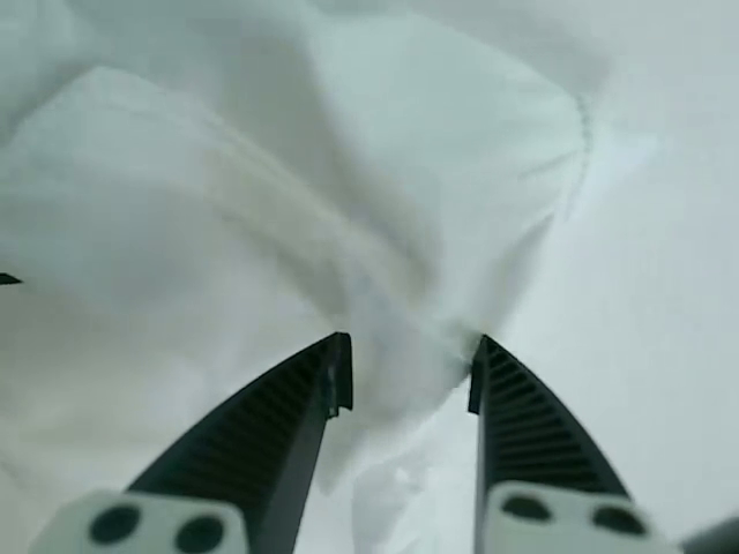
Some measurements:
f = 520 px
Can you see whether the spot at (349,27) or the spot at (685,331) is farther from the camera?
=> spot at (685,331)
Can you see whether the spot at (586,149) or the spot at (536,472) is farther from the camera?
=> spot at (586,149)
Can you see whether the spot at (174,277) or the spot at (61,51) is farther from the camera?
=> spot at (174,277)
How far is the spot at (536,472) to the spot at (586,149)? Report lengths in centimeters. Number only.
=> 9.1
